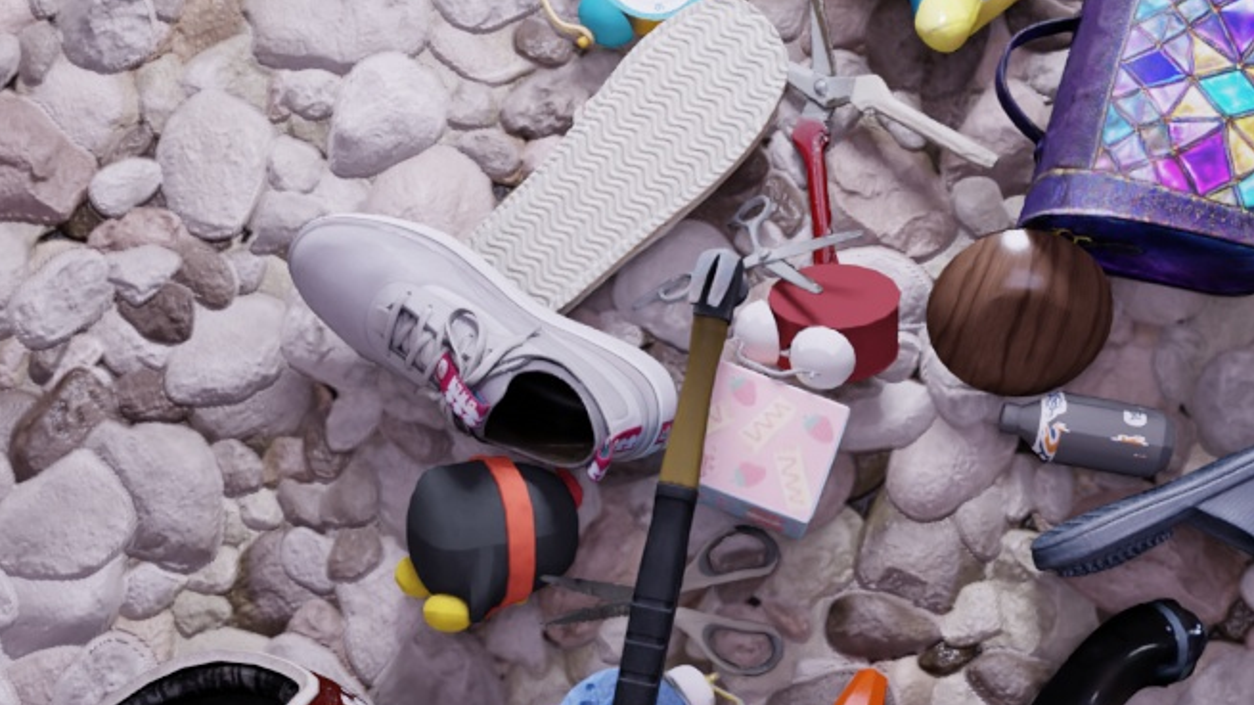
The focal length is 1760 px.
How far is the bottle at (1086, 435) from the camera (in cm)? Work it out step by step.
Edge pixels: (999, 417), (1175, 448)
Physical size ≈ 11.5 cm
Size in pixels = √((1175 - 999)² + (448 - 417)²) = 179 px
Distance = focal length × physical size / size in pixels = 1760 × 11.5 / 179 = 113.1 cm
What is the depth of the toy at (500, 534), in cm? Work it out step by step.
Edge pixels: (405, 543), (579, 543)
Physical size ≈ 10.7 cm
Size in pixels = 579 - 405 = 174 px
Distance = focal length × physical size / size in pixels = 1760 × 10.7 / 174 = 108.2 cm
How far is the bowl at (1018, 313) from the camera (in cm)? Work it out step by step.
Edge pixels: (925, 312), (1113, 312)
Physical size ≈ 11.9 cm
Size in pixels = 1113 - 925 = 188 px
Distance = focal length × physical size / size in pixels = 1760 × 11.9 / 188 = 111.4 cm
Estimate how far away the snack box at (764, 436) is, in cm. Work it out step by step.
Edge pixels: (788, 382), (737, 516)
Physical size ≈ 9.0 cm
Size in pixels = √((788 - 737)² + (516 - 382)²) = 143 px
Distance = focal length × physical size / size in pixels = 1760 × 9.0 / 143 = 110.8 cm
